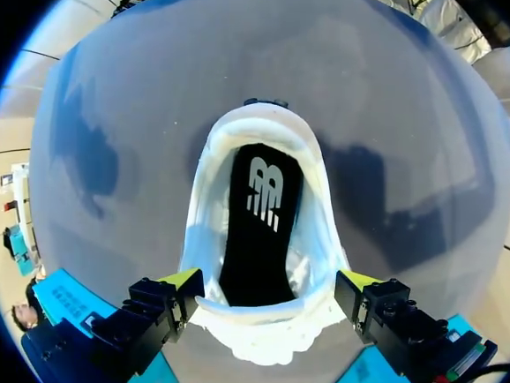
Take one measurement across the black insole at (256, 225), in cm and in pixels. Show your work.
Real span ≈ 5.4 cm
Opposite edges: (228, 223), (292, 228)
Span in the image = √((292 - 228)² + (228 - 223)²) = 64 px
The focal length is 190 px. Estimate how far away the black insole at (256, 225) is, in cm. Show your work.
Depth = focal length · real span / span in the image = 190 · 5.4 / 64 = 16.0 cm
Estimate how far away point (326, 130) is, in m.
0.181
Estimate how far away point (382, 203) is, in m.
0.193
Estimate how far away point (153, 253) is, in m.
0.208
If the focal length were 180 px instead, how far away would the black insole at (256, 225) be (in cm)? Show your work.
Depth = focal length · real span / span in the image = 180 · 5.4 / 64 = 15.2 cm
